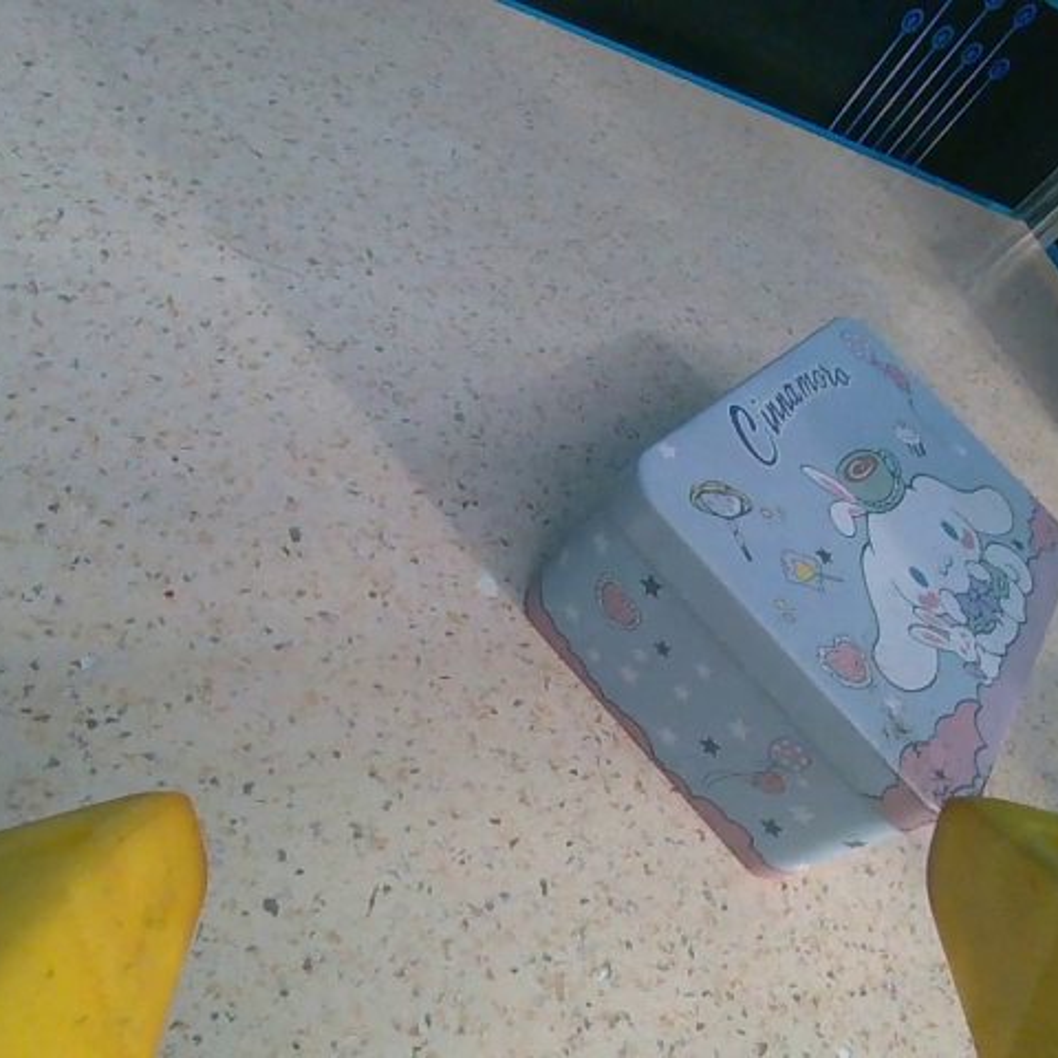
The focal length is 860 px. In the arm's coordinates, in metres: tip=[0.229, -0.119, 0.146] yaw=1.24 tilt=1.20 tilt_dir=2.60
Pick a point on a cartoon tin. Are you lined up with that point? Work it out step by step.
Cartoon tin: at (838, 596)
Spot straight below the gripper: (270, 1018)
Gap right in the image ≈ 0.119 m
Gap up in the image ≈ 0.105 m
Image right, in the arm's axes = (cos(yaw), sin(yaw)) = (cos(1.24), sin(1.24)) = (0.325, 0.946)
Image up, in the arm's axes = (-sin(yaw), cos(yaw)) = (-0.946, 0.325)
Move = gap right * image right + gap up * image up = 0.119 * (0.325, 0.946) + 0.105 * (-0.946, 0.325) = (-0.061, 0.147) m
Target = tip + move = (0.229, -0.119) + (-0.061, 0.147) = (0.168, 0.028) m
Distance to move = sqrt((-0.061)^2 + 0.147^2) = 0.159 m
Lined up (within 0.02 m)? 0.159 >= 0.02, so no
